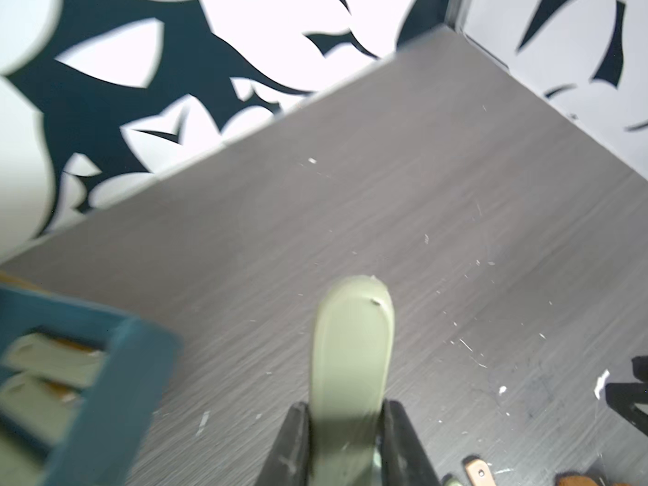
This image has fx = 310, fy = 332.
the point at column 601, row 412 z-depth ... 32.3 cm
viewer distance to the point at column 297, row 185 ... 47.9 cm
the point at column 617, row 310 camera distance ... 36.8 cm
farther-by the point at column 100, row 70 vs the point at column 584, row 404 ... 7.3 cm
depth order the point at column 455, row 228 vs the point at column 222, row 430 - farther ... the point at column 455, row 228
dist the point at column 297, row 185 to the point at column 617, row 310 ... 45.1 cm
